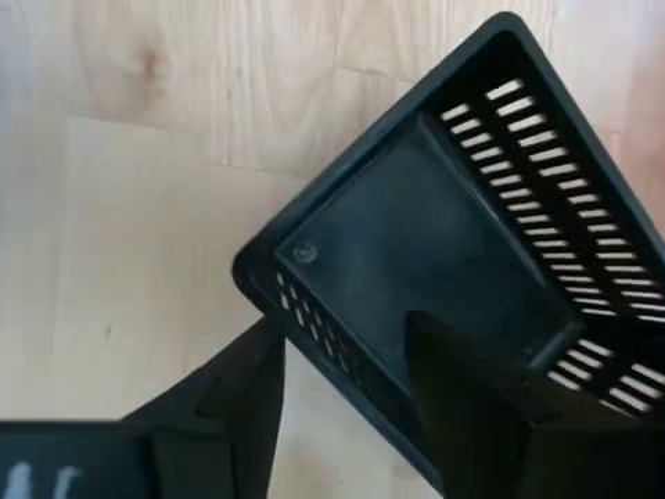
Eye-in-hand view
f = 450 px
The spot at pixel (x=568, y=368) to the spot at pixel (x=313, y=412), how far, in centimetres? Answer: 11.7cm
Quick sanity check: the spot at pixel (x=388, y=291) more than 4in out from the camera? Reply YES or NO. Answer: YES
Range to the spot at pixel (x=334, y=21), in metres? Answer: 0.169m
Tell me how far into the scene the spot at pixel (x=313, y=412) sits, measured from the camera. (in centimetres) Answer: 18.4cm
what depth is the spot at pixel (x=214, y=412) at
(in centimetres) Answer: 5.8cm
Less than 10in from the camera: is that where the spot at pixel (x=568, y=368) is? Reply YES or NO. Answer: YES
